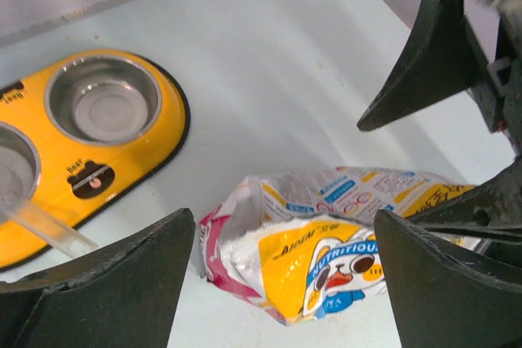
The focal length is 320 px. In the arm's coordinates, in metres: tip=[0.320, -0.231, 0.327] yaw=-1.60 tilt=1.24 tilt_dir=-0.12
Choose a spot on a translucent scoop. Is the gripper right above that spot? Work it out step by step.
Translucent scoop: at (37, 222)
Going straight down, the gripper lands at: (253, 240)
Offset right in the image ~ -0.209 m
Offset up in the image ~ 0.039 m
Image right, in the arm's axes = (cos(yaw), sin(yaw)) = (cos(-1.60), sin(-1.60)) = (-0.029, -1.000)
Image up, in the arm's axes = (-sin(yaw), cos(yaw)) = (1.000, -0.029)
Move = offset right * image right + offset up * image up = -0.209 * (-0.029, -1.000) + 0.039 * (1.000, -0.029) = (0.045, 0.208) m
Goal = tip + move = (0.320, -0.231) + (0.045, 0.208) = (0.365, -0.023) m
Distance to move = sqrt(0.045**2 + 0.208**2) = 0.213 m
Lined up (within 0.02 m)? 0.213 >= 0.02, so no
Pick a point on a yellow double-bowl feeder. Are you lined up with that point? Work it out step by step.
Yellow double-bowl feeder: at (164, 137)
Going straight down, the gripper lands at: (253, 240)
Offset right in the image ~ -0.097 m
Offset up in the image ~ 0.173 m
Image right, in the arm's axes = (cos(yaw), sin(yaw)) = (cos(-1.60), sin(-1.60)) = (-0.029, -1.000)
Image up, in the arm's axes = (-sin(yaw), cos(yaw)) = (1.000, -0.029)
Move = offset right * image right + offset up * image up = -0.097 * (-0.029, -1.000) + 0.173 * (1.000, -0.029) = (0.176, 0.092) m
Goal = tip + move = (0.320, -0.231) + (0.176, 0.092) = (0.496, -0.139) m
Distance to move = sqrt(0.176**2 + 0.092**2) = 0.199 m
Lined up (within 0.02 m)? 0.199 >= 0.02, so no
